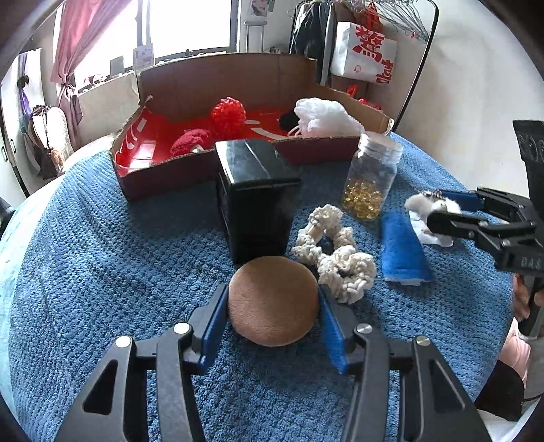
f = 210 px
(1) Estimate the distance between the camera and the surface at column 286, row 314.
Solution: 103 millimetres
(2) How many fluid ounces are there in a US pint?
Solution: 16 fluid ounces
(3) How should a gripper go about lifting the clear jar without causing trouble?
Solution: Grip it gently but firmly around its sides and keep it upright so that nothing inside spills.
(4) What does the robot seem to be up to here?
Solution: It seems to be picking up a round brown puff from a table covered with a blue cloth.
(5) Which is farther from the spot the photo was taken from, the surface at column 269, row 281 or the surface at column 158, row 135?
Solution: The surface at column 158, row 135
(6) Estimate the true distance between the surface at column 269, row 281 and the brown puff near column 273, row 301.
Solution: 12 millimetres
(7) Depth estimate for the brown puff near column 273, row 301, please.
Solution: 107 millimetres
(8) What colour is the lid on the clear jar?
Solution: The jar's lid is silvery grey.
